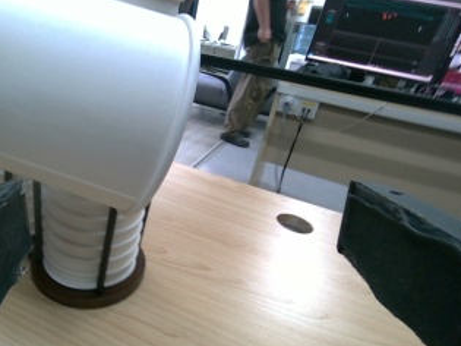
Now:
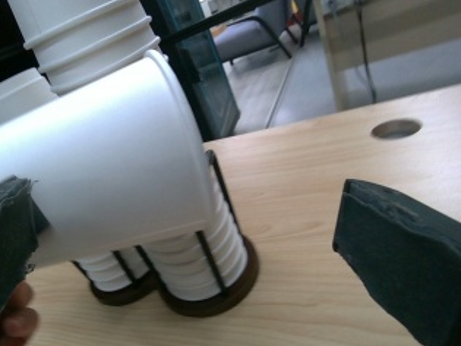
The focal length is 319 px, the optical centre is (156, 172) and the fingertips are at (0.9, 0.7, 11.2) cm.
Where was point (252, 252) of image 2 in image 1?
[140, 266]
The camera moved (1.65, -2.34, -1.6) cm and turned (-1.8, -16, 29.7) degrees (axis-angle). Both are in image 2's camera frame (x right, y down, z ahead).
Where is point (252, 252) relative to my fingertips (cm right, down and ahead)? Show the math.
In image 1: (140, 266)
Lens distortion: small
Corrected for the turn = (140, 266) rotated by (1.8, 16, -29.7) degrees = (275, 232)
Disparity in x = 275 - 252 = 23 px
Pixels from centre = 275 - 156 = 119 px
Depth = (focal length * move right - pixels from centre * move ahead) / disparity = (319 * 1.65 - 119 * (-1.6)) / 23 = (526.35 - (-190.4)) / 23 = 716.75 / 23 = 31.2 cm
Right of the camera = (x - centre x) * depth / focal length = (252 - 156) * 31.2 / 319 = 9.4 cm
Down from the camera = (y - centre y) * depth / focal length = (252 - 172) * 31.2 / 319 = 7.8 cm
From the fingertips = (right, down, depth) - fingertips = (9.4, 7.8, 31.2) - (0.9, 0.7, 11.2) = (8.5, 7.1, 20.0) cm
Is that point where the fingertips would close? no
